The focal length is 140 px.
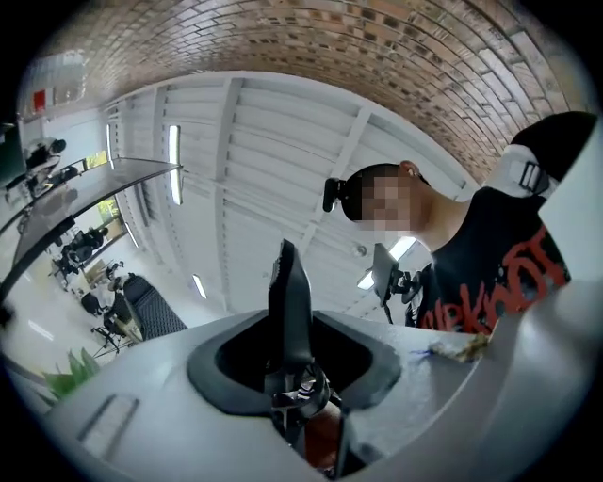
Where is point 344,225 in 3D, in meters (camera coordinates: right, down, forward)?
(0.564, -0.196, 1.893)

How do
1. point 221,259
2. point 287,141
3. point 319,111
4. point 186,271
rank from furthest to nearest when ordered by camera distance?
point 186,271 → point 221,259 → point 287,141 → point 319,111

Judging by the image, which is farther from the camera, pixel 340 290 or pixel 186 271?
pixel 186 271

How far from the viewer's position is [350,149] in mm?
1196

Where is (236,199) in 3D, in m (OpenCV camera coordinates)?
(-1.023, -0.631, 2.040)

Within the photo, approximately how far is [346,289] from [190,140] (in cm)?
377.5

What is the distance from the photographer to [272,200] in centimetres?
190.7

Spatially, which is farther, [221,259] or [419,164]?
[221,259]

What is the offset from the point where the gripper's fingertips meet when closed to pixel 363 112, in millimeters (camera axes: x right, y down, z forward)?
(538, -1212, 864)

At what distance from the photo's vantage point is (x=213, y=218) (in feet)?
6.83

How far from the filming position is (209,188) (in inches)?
80.21

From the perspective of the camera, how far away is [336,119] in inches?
47.60

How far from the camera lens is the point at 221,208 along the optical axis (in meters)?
2.13

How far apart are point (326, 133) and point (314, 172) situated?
1.540 feet

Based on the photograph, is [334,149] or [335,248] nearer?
[334,149]

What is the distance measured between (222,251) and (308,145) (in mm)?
2497

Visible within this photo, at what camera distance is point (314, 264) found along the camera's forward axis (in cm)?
241.4

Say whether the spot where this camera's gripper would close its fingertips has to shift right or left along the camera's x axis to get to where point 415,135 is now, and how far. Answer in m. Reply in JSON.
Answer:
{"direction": "right", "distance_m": 1.009}

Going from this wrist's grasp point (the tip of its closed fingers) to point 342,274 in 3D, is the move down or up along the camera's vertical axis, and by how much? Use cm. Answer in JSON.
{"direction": "down", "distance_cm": 55.7}

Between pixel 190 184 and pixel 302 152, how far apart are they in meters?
2.10

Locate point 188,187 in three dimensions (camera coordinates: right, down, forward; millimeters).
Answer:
(-2104, -960, 2120)

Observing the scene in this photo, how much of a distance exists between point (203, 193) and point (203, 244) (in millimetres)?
1297

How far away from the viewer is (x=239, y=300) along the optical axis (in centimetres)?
390.2

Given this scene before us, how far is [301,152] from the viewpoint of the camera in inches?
59.02

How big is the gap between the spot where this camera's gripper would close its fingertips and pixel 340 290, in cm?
280.9

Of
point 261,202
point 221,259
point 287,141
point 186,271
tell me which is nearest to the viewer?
point 287,141

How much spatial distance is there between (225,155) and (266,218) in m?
1.08
